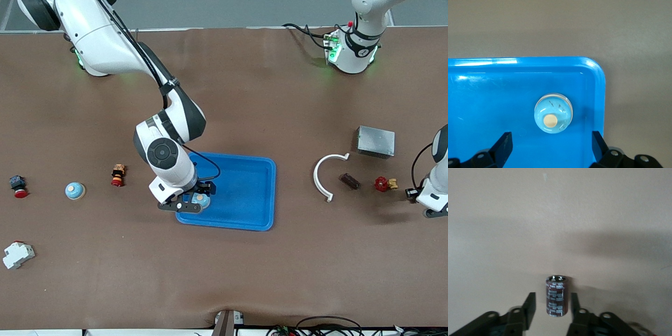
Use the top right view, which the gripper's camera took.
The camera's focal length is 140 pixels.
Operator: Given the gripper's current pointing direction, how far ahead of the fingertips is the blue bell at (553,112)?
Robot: ~3.3 cm
